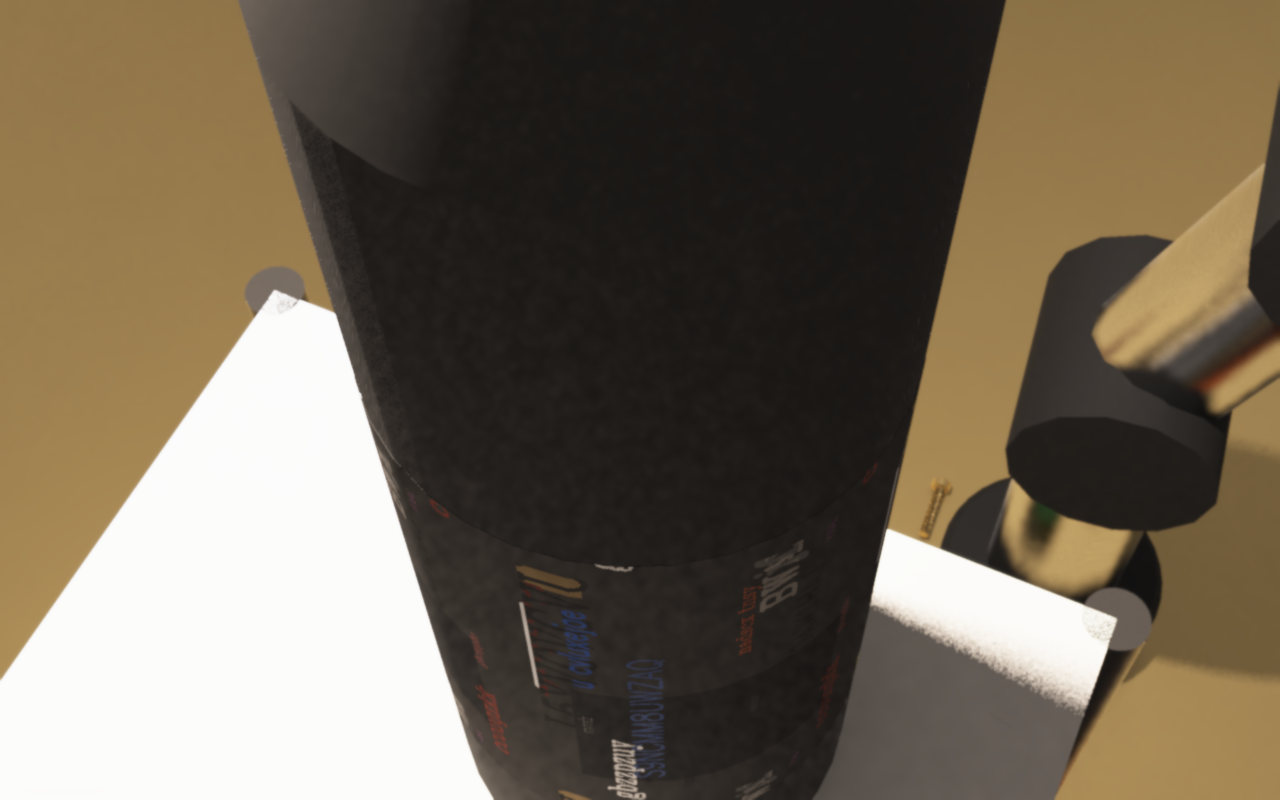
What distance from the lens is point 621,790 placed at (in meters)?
0.316

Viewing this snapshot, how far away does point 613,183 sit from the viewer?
16.6 centimetres

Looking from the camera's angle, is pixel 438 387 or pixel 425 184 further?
pixel 438 387

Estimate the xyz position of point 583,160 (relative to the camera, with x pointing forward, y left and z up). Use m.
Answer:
(0.165, 0.006, 0.023)

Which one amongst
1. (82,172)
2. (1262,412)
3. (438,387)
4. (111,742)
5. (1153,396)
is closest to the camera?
(438,387)

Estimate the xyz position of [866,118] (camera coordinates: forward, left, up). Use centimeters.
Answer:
(17.0, -2.3, 2.8)

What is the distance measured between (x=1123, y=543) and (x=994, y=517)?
104mm

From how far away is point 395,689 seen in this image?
15.39 inches

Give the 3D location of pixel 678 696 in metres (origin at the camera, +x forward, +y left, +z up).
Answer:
(0.276, -0.006, -0.048)

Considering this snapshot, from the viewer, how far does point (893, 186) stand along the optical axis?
0.181 meters

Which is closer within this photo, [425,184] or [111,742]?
[425,184]

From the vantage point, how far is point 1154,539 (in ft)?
2.810

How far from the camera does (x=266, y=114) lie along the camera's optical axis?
3.340 ft

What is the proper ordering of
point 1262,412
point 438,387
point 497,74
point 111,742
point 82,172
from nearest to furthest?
1. point 497,74
2. point 438,387
3. point 111,742
4. point 1262,412
5. point 82,172

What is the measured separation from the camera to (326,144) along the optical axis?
0.583 ft

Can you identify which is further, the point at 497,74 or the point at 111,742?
the point at 111,742

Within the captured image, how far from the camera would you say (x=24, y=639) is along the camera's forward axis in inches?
33.09

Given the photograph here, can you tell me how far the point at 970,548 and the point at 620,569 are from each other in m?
0.606

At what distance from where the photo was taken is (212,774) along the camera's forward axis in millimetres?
381

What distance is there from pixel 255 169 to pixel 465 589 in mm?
777

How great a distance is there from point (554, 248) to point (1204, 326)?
46.1 cm

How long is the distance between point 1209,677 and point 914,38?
71.3 cm

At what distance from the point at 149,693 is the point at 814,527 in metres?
0.211
